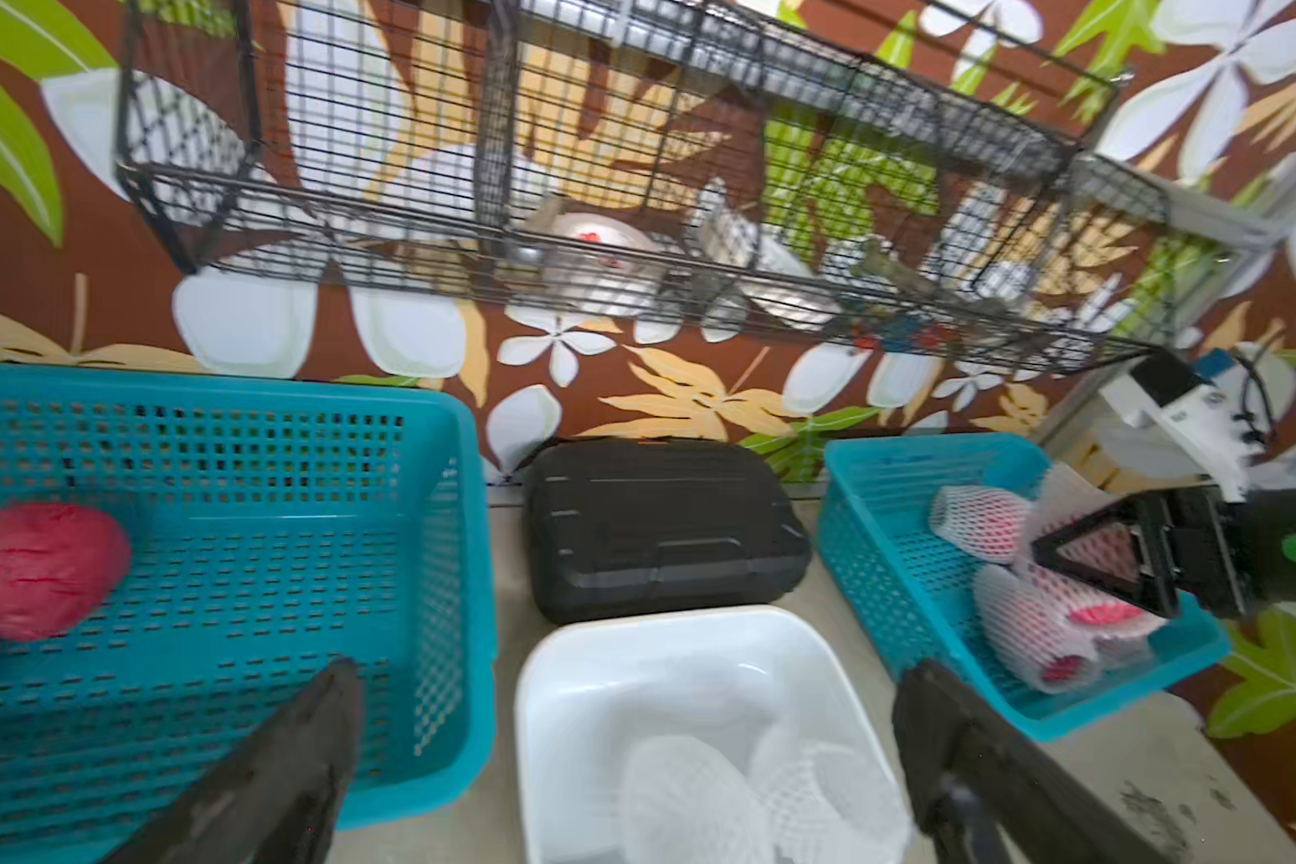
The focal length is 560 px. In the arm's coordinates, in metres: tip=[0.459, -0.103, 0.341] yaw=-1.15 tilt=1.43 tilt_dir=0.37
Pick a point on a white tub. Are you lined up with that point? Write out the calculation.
White tub: at (530, 705)
Going straight down, the gripper lands: below the image
Gap right in the image ≈ 0.020 m
Gap up in the image ≈ 0.126 m
Image right, in the arm's axes = (cos(yaw), sin(yaw)) = (cos(-1.15), sin(-1.15)) = (0.408, -0.913)
Image up, in the arm's axes = (-sin(yaw), cos(yaw)) = (0.913, 0.408)
Move = gap right × image right + gap up × image up = 0.020 × (0.408, -0.913) + 0.126 × (0.913, 0.408) = (0.123, 0.033) m
Target = tip + move = (0.459, -0.103) + (0.123, 0.033) = (0.582, -0.070) m
Length of the move = √(0.123² + 0.033²) = 0.127 m
Lined up (within 0.02 m)? 0.127 ≥ 0.02, so no
